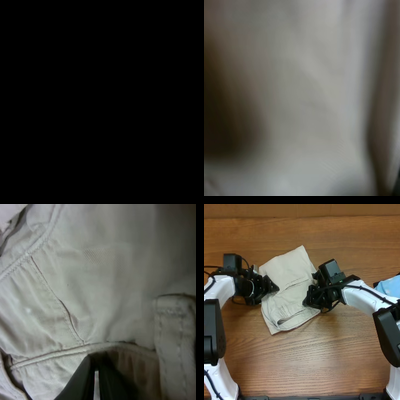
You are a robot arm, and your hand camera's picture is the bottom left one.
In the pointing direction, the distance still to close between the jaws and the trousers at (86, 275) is 21 millimetres.
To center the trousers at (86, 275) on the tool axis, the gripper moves 5 millimetres to the left and 44 millimetres up.
